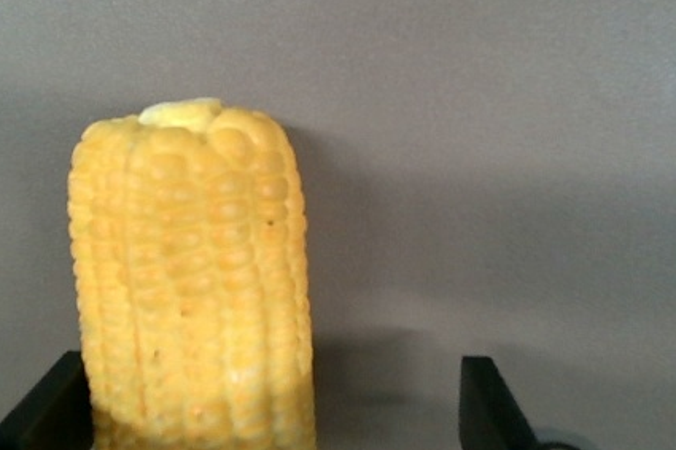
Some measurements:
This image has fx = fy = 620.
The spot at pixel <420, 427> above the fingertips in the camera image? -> no
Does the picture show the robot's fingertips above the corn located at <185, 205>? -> no
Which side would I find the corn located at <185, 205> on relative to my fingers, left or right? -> left
